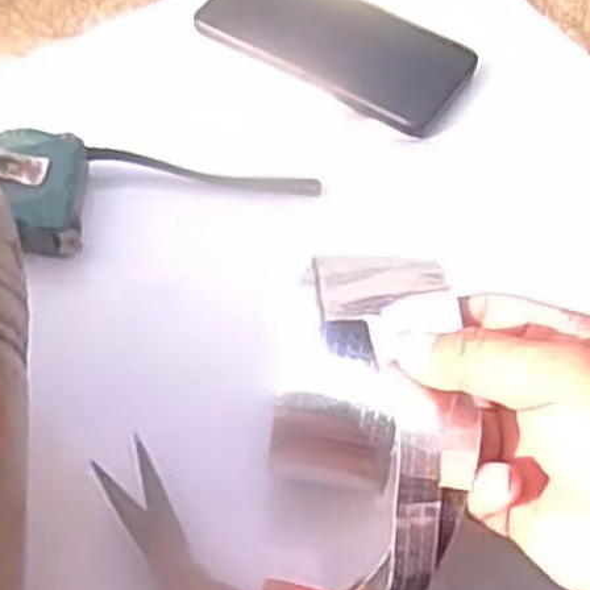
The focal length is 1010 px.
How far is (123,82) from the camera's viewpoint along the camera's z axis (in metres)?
0.585

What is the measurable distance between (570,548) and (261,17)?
0.397 metres

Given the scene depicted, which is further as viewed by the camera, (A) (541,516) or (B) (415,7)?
(B) (415,7)

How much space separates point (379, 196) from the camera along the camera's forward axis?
0.557 meters

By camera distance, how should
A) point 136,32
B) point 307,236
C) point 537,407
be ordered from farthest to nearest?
point 136,32 → point 307,236 → point 537,407

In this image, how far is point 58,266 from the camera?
519 millimetres

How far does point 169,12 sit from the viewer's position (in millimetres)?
621

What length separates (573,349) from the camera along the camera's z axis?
327mm

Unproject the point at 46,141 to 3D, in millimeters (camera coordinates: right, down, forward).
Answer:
(-131, -81, 532)

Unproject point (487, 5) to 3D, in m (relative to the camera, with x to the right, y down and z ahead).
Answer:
(0.124, -0.185, 0.644)

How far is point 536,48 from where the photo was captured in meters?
0.625

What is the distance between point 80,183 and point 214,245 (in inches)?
3.06

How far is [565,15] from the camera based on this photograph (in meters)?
1.188

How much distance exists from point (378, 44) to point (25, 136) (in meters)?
0.224

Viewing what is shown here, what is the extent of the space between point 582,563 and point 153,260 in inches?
10.90

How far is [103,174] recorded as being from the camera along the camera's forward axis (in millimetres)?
547

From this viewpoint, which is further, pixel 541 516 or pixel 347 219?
pixel 347 219

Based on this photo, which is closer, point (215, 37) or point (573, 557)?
point (573, 557)

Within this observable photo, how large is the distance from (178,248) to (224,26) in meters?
0.165

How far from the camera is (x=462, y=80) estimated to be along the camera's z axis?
60.2 centimetres

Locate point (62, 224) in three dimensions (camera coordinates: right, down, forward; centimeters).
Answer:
(-11.8, -3.6, 51.0)

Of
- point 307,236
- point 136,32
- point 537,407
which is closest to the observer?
point 537,407
